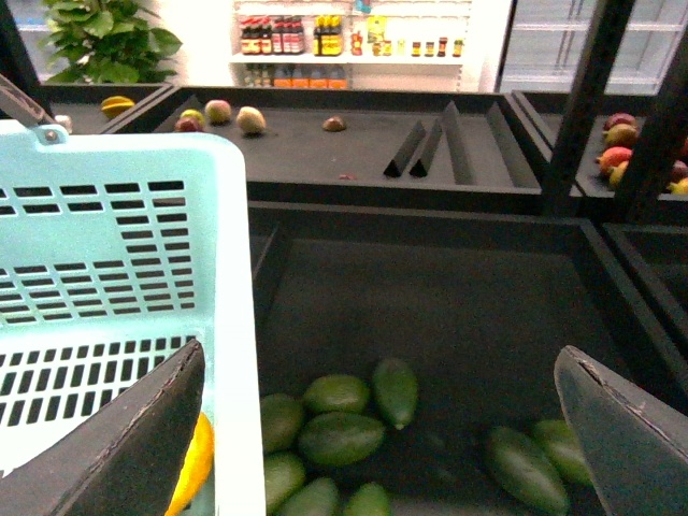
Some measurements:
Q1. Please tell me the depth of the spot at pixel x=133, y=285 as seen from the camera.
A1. Looks like 37.6 cm.

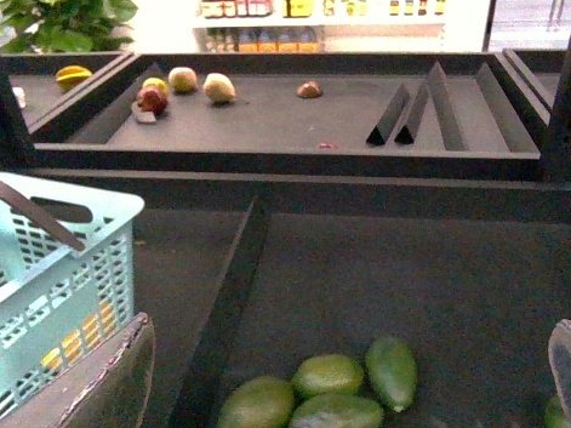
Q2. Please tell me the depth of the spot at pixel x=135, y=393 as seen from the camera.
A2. Looks like 9.2 cm.

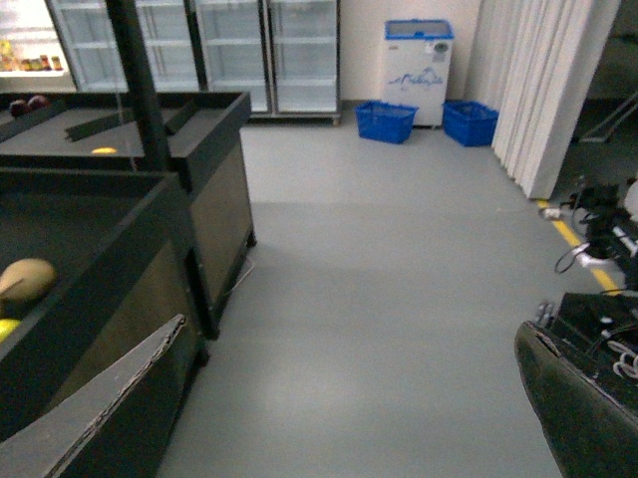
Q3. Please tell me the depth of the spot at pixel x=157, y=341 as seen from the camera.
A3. Looks like 8.6 cm.

